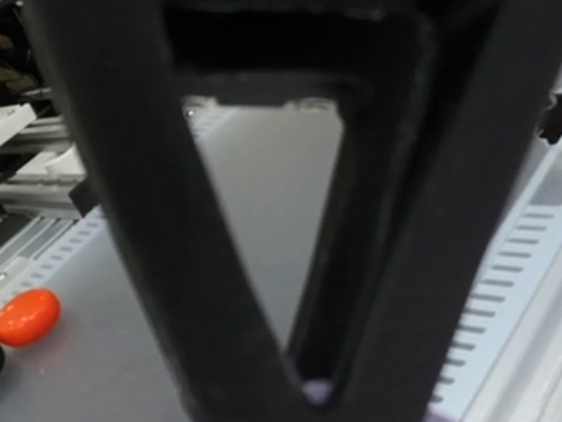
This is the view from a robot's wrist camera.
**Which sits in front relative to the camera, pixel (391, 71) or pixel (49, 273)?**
pixel (391, 71)

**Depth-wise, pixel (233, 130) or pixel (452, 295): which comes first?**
pixel (452, 295)

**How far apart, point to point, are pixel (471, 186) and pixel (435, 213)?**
around 0.5 cm

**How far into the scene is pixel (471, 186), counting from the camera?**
around 7.5 cm

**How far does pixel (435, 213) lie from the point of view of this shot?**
around 7.5 cm

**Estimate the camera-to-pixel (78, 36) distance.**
around 6.4 cm

